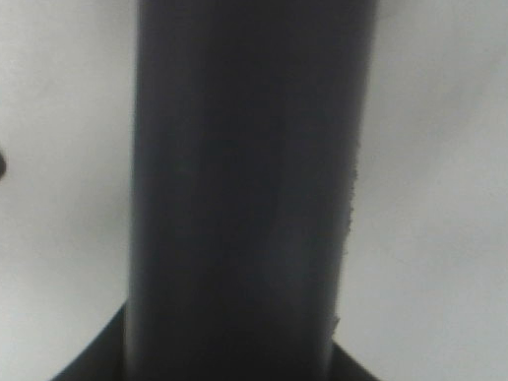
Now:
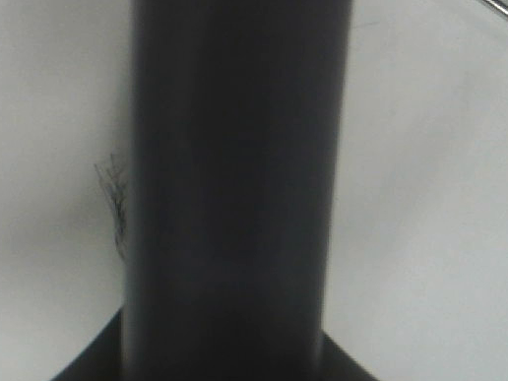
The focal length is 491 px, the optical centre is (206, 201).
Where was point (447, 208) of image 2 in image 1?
out of view
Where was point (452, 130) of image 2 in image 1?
out of view
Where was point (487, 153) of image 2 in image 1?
out of view
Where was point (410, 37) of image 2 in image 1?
out of view
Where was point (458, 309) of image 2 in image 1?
out of view
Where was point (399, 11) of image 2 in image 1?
out of view
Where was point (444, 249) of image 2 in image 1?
out of view
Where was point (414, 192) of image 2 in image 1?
out of view
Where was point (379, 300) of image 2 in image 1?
out of view
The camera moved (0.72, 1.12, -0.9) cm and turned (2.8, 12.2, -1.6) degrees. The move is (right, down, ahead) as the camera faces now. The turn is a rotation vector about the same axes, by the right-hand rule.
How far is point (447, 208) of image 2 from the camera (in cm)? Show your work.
Match in image 1: out of view, so can't triangulate
Depth ≈ 20.3 cm
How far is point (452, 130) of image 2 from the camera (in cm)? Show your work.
Match in image 1: out of view, so can't triangulate
Depth ≈ 19.2 cm
